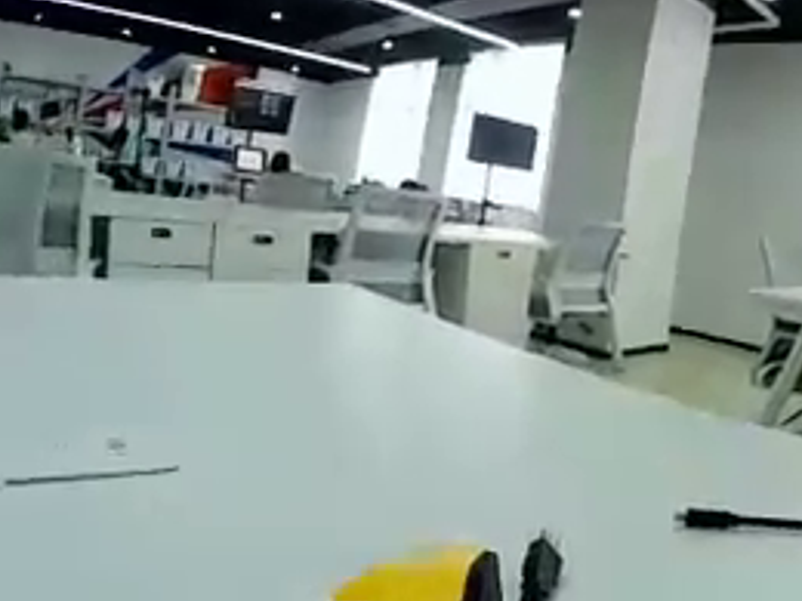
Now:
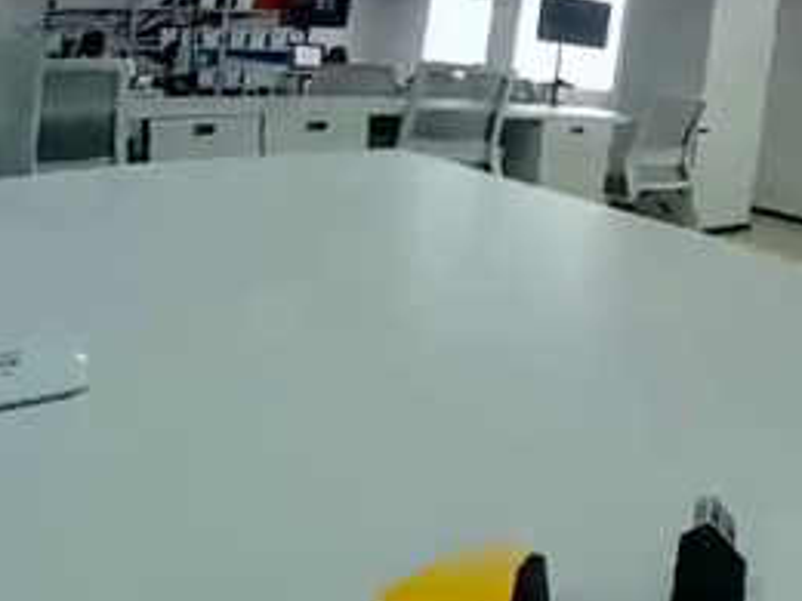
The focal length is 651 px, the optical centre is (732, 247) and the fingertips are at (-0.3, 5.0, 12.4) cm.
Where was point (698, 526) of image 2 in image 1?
[536, 541]
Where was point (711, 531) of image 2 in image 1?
[545, 543]
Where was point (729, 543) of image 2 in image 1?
[556, 552]
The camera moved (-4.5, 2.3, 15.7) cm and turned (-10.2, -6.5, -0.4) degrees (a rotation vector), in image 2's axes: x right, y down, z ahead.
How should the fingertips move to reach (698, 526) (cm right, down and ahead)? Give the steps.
In image 1: (536, 541)
Lens distortion: too large to triangulate
Estimated depth ≈ 13.1 cm
Right of the camera ≈ -0.7 cm
Down from the camera ≈ 6.0 cm
Offset = (right, down, depth) - fingertips = (-0.7, 6.0, 13.1) - (-0.3, 5.0, 12.4) = (-0.4, 1.0, 0.7) cm
Between the fingers? maybe
